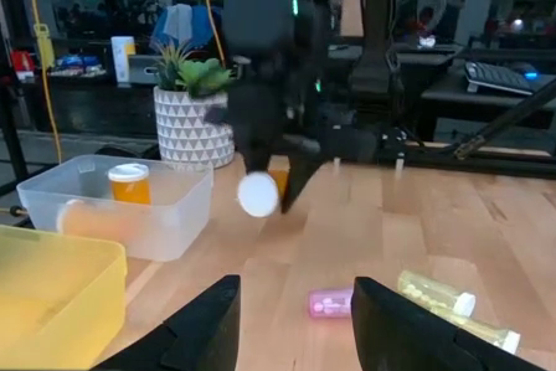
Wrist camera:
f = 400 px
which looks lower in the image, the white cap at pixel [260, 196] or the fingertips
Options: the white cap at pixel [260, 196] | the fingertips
the fingertips
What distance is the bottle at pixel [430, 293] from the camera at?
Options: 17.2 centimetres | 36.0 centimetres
36.0 centimetres
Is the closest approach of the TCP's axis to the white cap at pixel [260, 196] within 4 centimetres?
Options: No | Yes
No
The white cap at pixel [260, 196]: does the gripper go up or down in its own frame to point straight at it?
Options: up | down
down
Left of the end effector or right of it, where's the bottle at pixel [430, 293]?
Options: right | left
right
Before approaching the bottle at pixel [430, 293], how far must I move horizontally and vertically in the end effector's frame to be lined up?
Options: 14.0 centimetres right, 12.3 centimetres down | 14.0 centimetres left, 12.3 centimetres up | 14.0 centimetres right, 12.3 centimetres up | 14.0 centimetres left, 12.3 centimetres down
14.0 centimetres right, 12.3 centimetres down
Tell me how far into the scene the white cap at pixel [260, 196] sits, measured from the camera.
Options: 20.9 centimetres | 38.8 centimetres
38.8 centimetres
